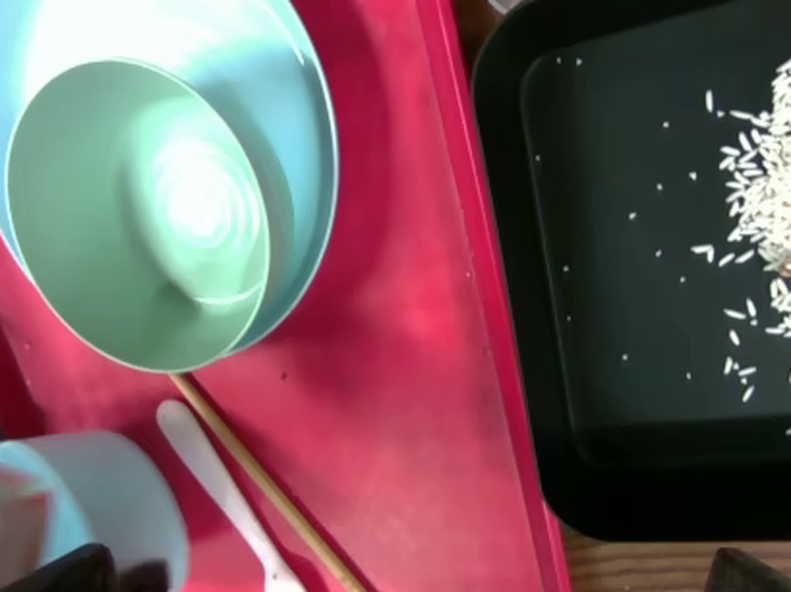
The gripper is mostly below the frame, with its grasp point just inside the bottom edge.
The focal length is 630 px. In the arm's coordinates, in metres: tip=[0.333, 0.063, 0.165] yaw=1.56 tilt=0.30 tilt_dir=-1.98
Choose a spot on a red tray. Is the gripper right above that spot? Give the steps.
Red tray: at (370, 399)
Where the gripper would land: (519, 334)
Gap right in the image ≈ -0.070 m
Gap up in the image ≈ -0.049 m
Image right, in the arm's axes = (cos(yaw), sin(yaw)) = (cos(1.56), sin(1.56)) = (0.011, 1.000)
Image up, in the arm's axes = (-sin(yaw), cos(yaw)) = (-1.000, 0.011)
Move = gap right × image right + gap up × image up = -0.070 × (0.011, 1.000) + (-0.049) × (-1.000, 0.011) = (0.048, -0.071) m
Target = tip + move = (0.333, 0.063) + (0.048, -0.071) = (0.381, -0.008) m
Distance to move = √(0.048² + (-0.071)²) = 0.086 m
Lined up (within 0.02 m)? 0.086 ≥ 0.02, so no
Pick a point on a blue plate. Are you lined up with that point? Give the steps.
Blue plate: at (233, 45)
Where the gripper would land: (519, 334)
Gap right in the image ≈ -0.123 m
Gap up in the image ≈ 0.101 m
Image right, in the arm's axes = (cos(yaw), sin(yaw)) = (cos(1.56), sin(1.56)) = (0.011, 1.000)
Image up, in the arm's axes = (-sin(yaw), cos(yaw)) = (-1.000, 0.011)
Move = gap right × image right + gap up × image up = -0.123 × (0.011, 1.000) + 0.101 × (-1.000, 0.011) = (-0.102, -0.122) m
Target = tip + move = (0.333, 0.063) + (-0.102, -0.122) = (0.231, -0.059) m
Distance to move = √((-0.102)² + (-0.122)²) = 0.159 m
Lined up (within 0.02 m)? 0.159 ≥ 0.02, so no
